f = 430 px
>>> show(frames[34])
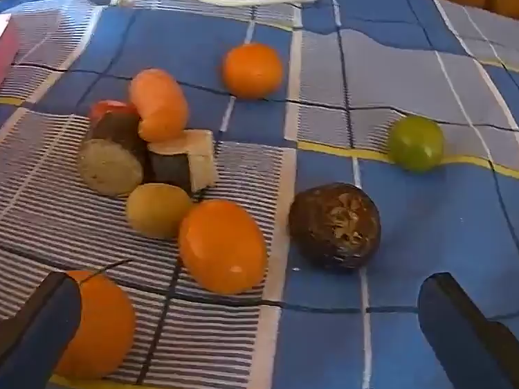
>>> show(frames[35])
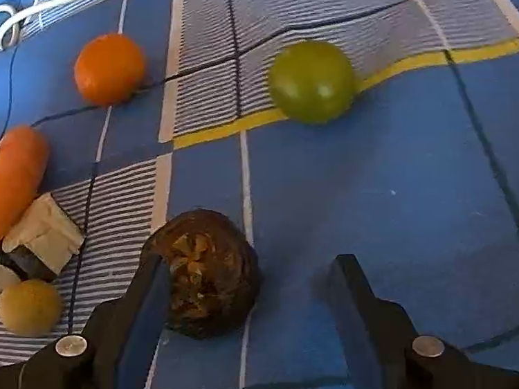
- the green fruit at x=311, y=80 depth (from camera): 151 millimeters
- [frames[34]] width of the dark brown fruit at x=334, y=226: 40 millimeters
